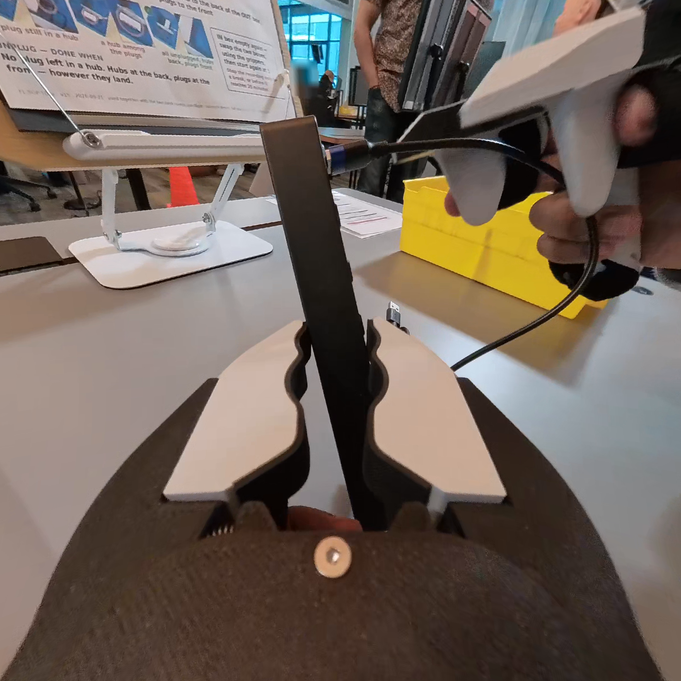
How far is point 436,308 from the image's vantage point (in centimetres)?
37.8

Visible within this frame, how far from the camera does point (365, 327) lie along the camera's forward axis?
33.1 centimetres

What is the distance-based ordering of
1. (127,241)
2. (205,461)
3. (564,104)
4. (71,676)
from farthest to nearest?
(127,241) → (564,104) → (205,461) → (71,676)

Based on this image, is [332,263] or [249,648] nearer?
[249,648]

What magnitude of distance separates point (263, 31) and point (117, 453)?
1.501 feet

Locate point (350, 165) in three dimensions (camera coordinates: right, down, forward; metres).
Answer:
(0.004, -0.069, 0.124)

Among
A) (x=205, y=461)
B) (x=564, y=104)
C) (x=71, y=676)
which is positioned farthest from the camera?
(x=564, y=104)

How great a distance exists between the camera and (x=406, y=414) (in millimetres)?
82

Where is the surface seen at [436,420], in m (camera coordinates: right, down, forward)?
(0.024, 0.021, 0.080)

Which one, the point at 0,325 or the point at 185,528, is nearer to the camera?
the point at 185,528

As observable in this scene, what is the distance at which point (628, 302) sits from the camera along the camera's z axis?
0.45 meters

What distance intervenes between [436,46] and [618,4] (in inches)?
35.28

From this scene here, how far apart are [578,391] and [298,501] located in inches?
10.34

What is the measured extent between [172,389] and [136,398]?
0.077 feet

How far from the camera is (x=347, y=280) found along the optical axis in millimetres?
122

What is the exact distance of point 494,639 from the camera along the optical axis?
4.1cm

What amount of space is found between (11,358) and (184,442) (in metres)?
0.28

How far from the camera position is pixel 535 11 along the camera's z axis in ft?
16.35

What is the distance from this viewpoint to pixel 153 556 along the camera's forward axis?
0.05 metres

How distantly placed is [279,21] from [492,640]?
549mm

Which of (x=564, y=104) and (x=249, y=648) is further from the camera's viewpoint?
(x=564, y=104)

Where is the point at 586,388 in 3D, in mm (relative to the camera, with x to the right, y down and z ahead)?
(225, 43, 286)

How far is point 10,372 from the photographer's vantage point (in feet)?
0.76
